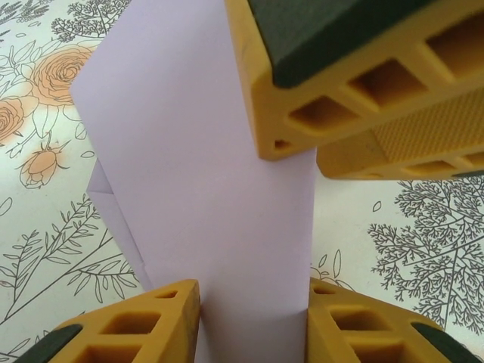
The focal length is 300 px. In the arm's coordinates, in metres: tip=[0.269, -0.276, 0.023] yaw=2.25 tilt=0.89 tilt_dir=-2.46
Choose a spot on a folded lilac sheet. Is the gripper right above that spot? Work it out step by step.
Folded lilac sheet: pixel (204, 189)
Spot straight below the gripper: (244, 292)
Error right in the picture ≈ -0.012 m
Error up in the picture ≈ 0.030 m
Picture right, in the arm's axes = (cos(yaw), sin(yaw)) = (cos(2.25), sin(2.25)) = (-0.628, 0.778)
Picture up, in the arm's axes = (-sin(yaw), cos(yaw)) = (-0.778, -0.628)
Move = error right × picture right + error up × picture up = -0.012 × (-0.628, 0.778) + 0.030 × (-0.778, -0.628) = (-0.016, -0.028) m
New position = tip + move = (0.269, -0.276) + (-0.016, -0.028) = (0.253, -0.304) m
Distance to move = √((-0.016)² + (-0.028)²) = 0.032 m
Lined up (within 0.02 m)? 0.032 ≥ 0.02, so no
